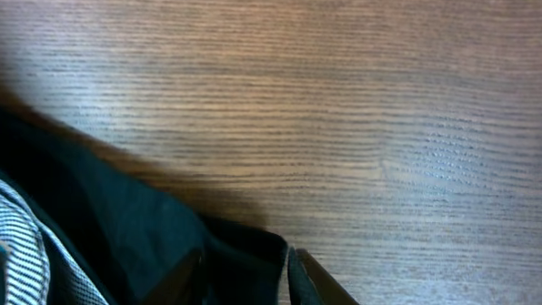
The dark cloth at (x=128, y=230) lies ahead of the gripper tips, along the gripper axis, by 1.4 inches.
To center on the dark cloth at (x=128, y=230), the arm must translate left.
